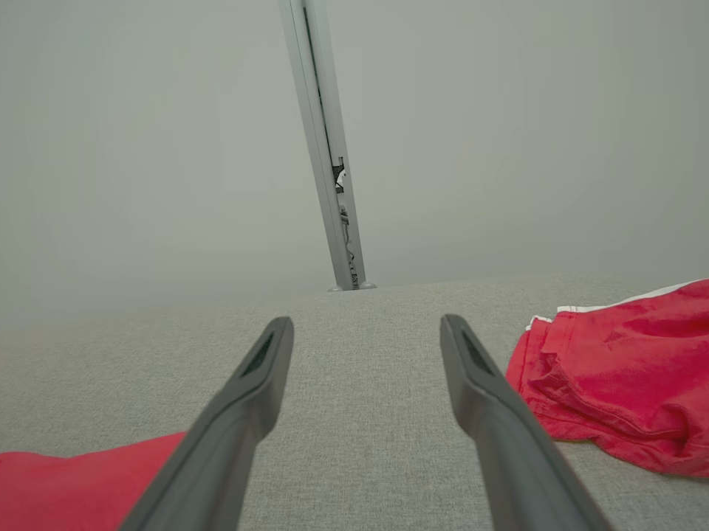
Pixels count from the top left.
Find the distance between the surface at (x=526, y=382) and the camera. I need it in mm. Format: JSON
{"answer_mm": 255}

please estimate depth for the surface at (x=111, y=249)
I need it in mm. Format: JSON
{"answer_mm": 777}

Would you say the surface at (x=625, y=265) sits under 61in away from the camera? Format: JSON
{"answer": true}

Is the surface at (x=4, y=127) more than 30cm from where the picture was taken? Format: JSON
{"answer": true}

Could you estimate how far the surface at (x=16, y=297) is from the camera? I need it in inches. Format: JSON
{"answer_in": 33.3}

